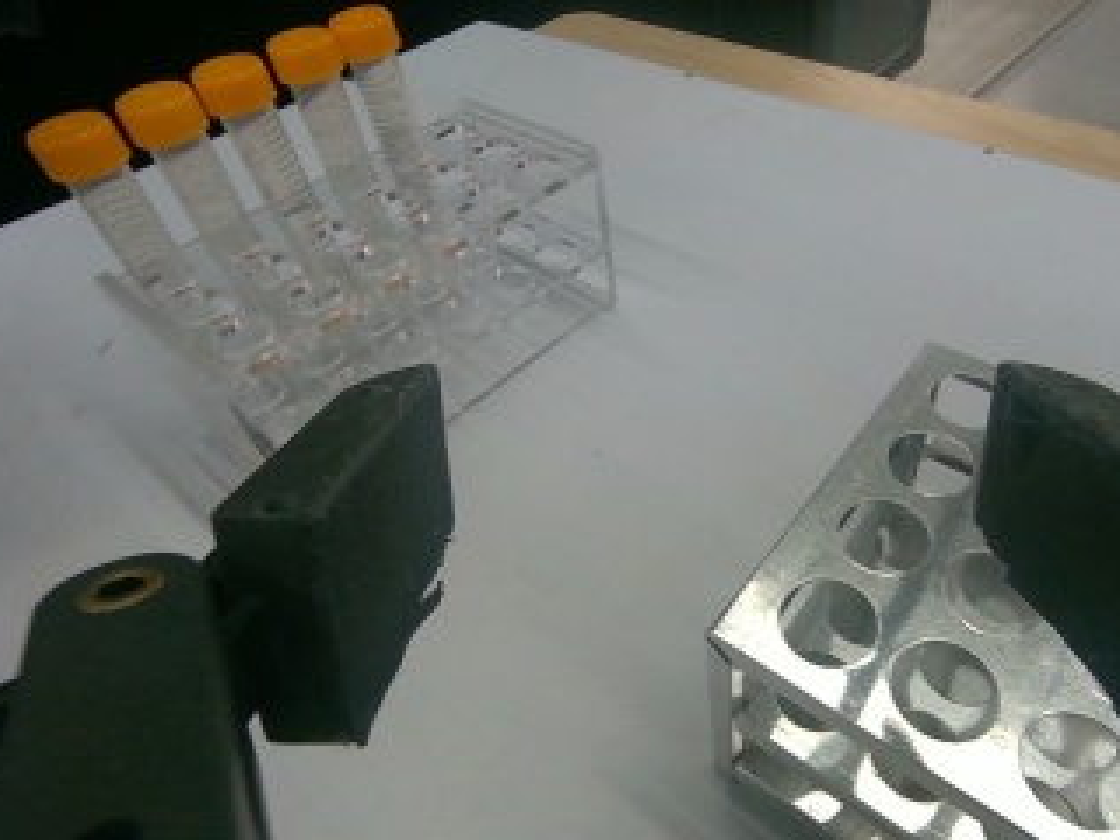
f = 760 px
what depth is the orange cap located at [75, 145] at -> Somewhere near 201 mm.
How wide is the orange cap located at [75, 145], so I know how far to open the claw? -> Roughly 20 mm.
